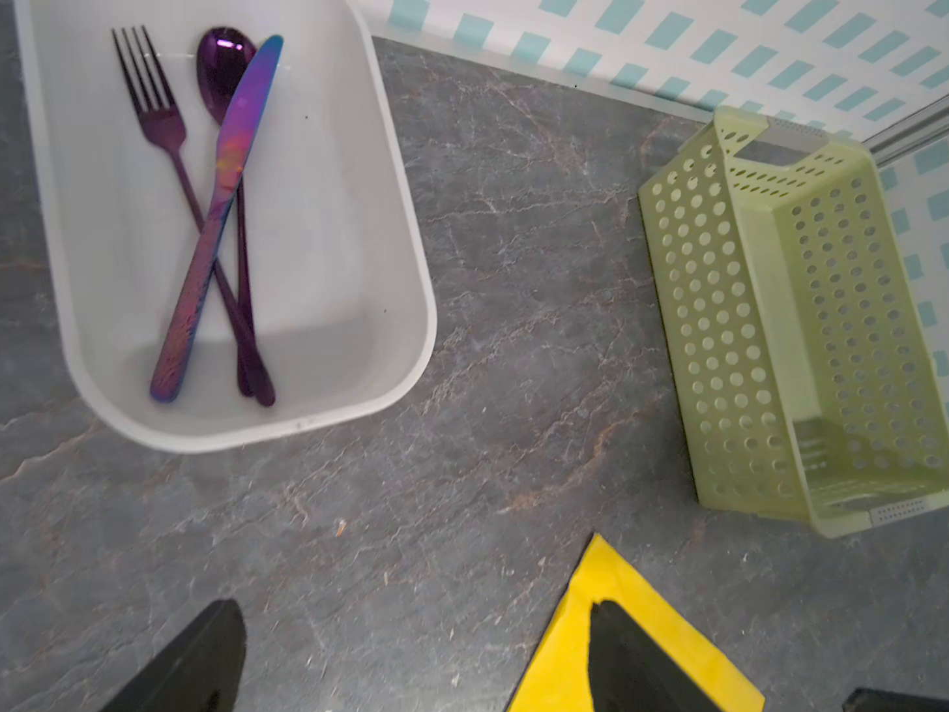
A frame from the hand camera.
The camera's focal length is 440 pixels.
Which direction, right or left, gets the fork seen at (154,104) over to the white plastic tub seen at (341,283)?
right

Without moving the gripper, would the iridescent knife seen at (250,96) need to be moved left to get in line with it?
no

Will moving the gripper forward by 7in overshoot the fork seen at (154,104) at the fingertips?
no

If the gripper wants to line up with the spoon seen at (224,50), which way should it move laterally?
left

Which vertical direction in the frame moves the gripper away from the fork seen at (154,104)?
down

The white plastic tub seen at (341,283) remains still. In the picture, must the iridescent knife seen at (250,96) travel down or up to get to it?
down

